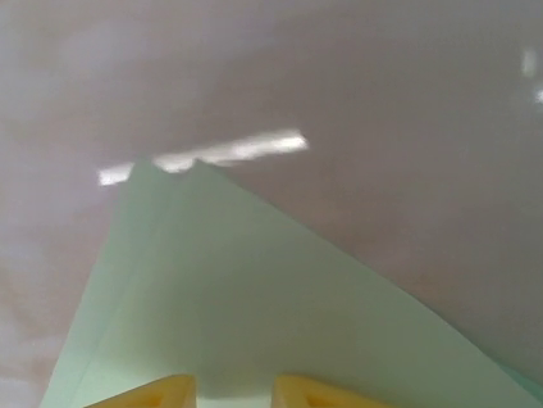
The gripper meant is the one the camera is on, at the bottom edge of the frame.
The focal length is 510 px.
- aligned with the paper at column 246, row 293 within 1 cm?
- No.
